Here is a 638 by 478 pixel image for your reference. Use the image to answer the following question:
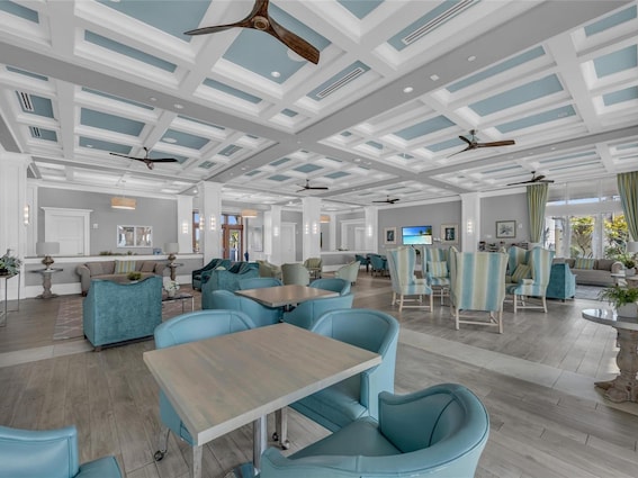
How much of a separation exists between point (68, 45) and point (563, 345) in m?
6.38

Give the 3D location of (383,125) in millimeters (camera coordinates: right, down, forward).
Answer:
(1141, -2010, 5437)

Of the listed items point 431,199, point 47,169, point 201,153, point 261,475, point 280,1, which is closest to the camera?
point 261,475

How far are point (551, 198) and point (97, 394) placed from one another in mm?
12350

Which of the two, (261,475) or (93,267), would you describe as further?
(93,267)

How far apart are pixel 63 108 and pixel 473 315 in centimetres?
713

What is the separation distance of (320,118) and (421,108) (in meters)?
1.57

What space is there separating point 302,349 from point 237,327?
0.71m

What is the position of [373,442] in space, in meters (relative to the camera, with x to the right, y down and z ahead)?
(0.21, 0.79, 1.20)

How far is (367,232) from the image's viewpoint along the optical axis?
1484 centimetres

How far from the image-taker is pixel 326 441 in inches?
49.0

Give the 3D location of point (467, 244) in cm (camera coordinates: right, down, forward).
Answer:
(543, 20, 1116)

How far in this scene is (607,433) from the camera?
2048 mm

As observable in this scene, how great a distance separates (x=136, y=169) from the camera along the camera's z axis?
761 centimetres

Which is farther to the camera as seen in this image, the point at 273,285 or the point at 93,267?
the point at 93,267

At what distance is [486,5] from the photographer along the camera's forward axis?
2708 mm

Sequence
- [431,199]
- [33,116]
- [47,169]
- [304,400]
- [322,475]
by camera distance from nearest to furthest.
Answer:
[322,475]
[304,400]
[33,116]
[47,169]
[431,199]

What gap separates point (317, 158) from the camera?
23.2 feet

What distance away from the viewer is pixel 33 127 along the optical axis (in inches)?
210

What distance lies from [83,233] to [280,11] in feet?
32.7

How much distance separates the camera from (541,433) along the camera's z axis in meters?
2.05

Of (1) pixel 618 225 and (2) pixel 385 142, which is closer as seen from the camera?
(2) pixel 385 142

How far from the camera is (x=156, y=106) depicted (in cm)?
431
